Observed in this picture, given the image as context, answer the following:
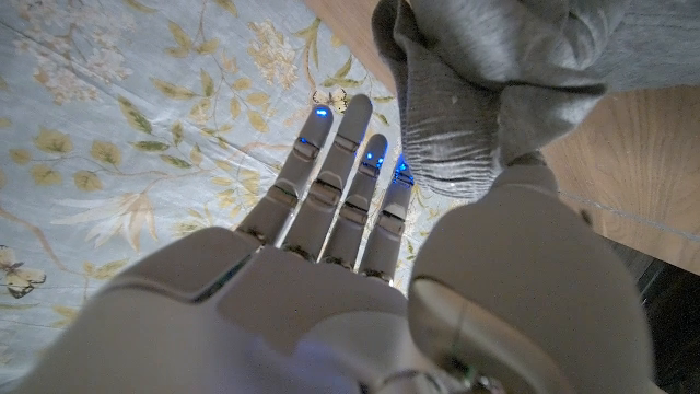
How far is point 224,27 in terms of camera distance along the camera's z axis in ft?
1.158

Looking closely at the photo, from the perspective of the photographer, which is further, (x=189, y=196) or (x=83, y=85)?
(x=189, y=196)

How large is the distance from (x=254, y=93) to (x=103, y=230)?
0.299m

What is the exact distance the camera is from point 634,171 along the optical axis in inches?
11.89

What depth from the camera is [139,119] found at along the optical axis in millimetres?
344

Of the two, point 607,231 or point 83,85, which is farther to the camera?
point 607,231

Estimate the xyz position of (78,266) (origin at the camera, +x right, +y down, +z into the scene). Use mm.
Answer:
(-419, 86, 369)

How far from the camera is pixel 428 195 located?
2.353 ft

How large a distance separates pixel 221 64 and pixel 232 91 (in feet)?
0.118

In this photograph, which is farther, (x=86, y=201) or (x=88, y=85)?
(x=86, y=201)

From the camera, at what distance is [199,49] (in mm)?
348

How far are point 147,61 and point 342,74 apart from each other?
295mm

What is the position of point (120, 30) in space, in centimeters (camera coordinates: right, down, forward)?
(-29.3, -20.3, 30.5)

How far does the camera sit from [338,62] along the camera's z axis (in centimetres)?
45.1

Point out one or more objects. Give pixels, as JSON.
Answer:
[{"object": "shorts", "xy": [459, 99]}]

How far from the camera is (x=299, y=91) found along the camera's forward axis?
1.426 feet

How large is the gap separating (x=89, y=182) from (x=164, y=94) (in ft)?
0.506

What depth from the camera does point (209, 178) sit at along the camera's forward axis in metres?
0.413
